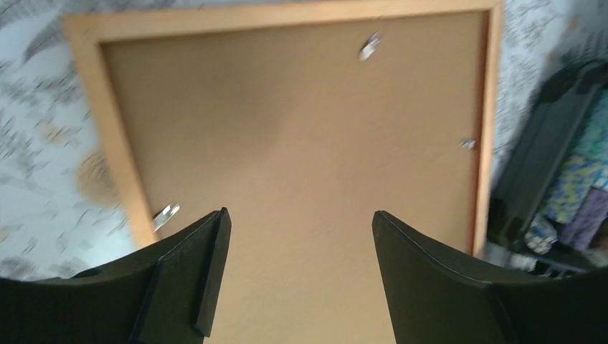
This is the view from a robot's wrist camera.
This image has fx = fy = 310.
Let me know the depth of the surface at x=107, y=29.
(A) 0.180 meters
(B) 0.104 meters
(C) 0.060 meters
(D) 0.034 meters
(A) 0.180 meters
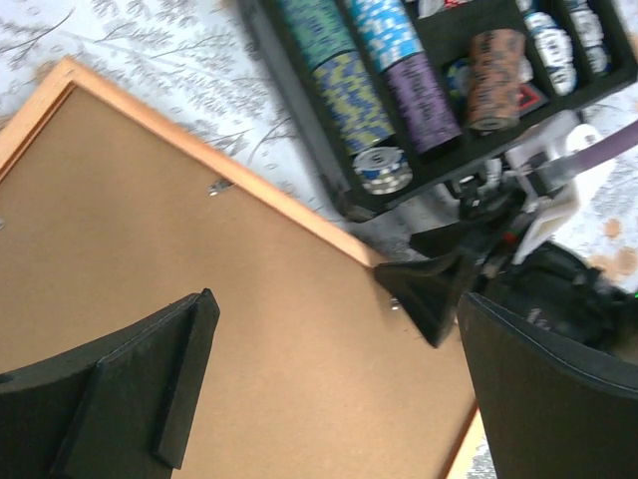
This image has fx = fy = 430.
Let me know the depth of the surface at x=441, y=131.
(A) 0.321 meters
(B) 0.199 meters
(A) 0.321 meters
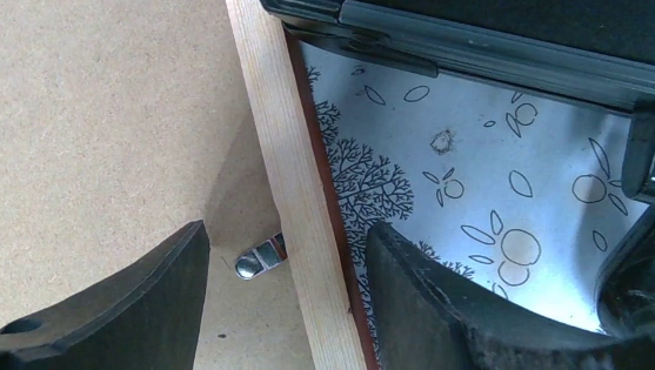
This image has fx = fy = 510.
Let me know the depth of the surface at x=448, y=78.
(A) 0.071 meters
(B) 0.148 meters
(B) 0.148 meters
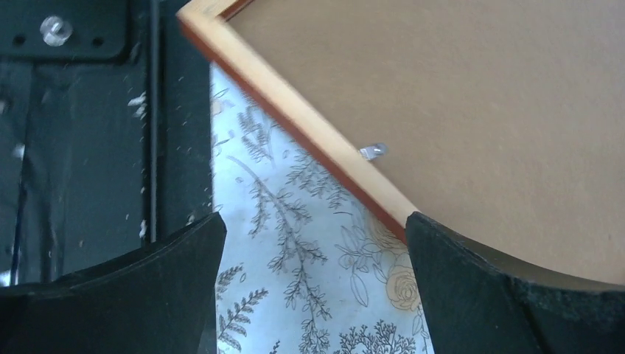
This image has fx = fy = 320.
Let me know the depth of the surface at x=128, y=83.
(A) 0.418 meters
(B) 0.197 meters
(B) 0.197 meters
